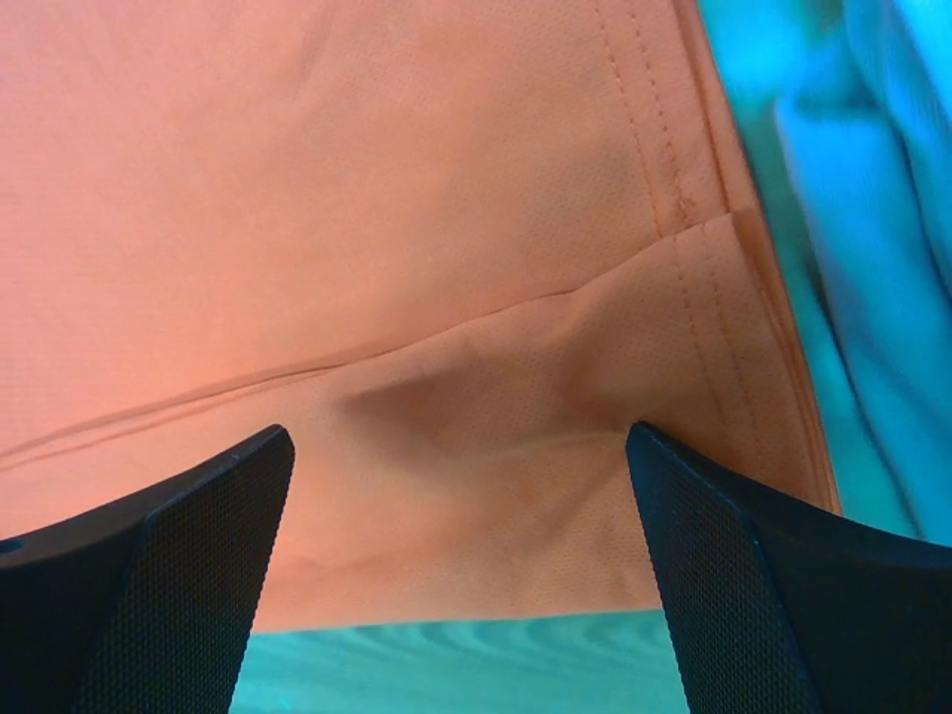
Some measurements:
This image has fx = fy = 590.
* **distance from fingertips to the orange cloth seen at <448, 238>:** 2.0 inches
